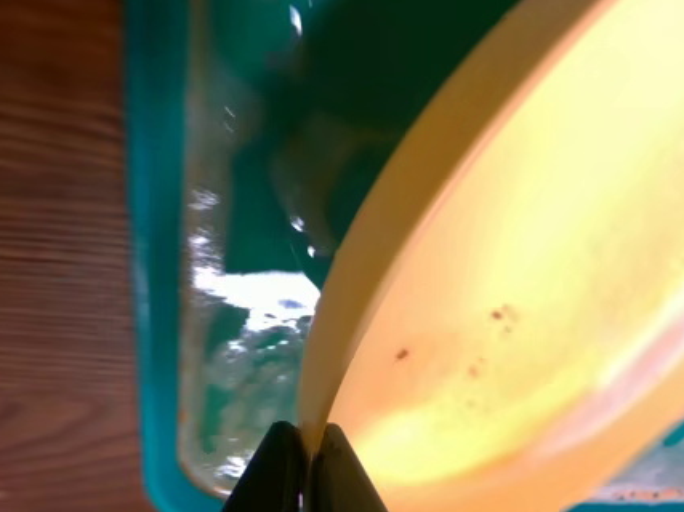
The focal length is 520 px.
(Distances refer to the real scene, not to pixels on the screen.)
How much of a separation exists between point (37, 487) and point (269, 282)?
135 mm

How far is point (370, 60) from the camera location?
12.9cm

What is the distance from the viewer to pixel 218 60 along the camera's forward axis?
0.404 feet

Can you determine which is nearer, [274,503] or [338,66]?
[274,503]

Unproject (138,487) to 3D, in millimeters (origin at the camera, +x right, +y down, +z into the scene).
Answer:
(-83, 95, 205)

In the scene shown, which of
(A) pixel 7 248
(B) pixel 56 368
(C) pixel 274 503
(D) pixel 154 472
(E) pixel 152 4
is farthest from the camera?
(D) pixel 154 472

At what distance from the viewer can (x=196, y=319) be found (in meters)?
0.162

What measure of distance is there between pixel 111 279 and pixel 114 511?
0.394ft

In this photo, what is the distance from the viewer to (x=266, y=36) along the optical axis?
0.402 ft

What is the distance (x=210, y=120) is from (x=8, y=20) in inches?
1.96

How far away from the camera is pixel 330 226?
0.152 meters

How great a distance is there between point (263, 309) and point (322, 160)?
5.3cm

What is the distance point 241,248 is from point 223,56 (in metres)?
0.054

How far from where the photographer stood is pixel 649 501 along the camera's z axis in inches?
10.17

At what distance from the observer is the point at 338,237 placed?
0.154 m

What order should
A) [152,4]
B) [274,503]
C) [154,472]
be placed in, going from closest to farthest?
[274,503] < [152,4] < [154,472]

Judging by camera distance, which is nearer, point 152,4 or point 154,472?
point 152,4

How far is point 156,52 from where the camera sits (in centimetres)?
12.0

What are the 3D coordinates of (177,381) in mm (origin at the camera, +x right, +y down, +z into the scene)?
(-57, 43, 174)

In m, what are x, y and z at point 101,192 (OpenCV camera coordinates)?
(-0.066, -0.017, 0.138)

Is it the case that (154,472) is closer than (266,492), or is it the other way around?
(266,492)

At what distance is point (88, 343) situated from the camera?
16.3 centimetres
